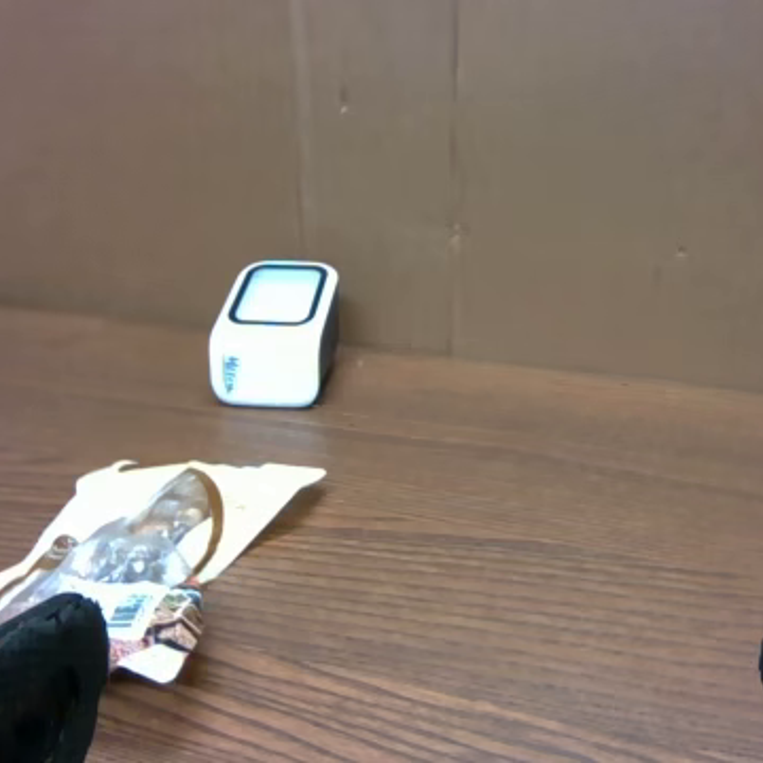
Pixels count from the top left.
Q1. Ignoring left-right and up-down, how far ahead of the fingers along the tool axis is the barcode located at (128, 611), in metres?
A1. 0.160

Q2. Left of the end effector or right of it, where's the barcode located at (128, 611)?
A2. left

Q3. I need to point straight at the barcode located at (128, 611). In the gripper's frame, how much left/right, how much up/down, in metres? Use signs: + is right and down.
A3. (-0.139, 0.149)

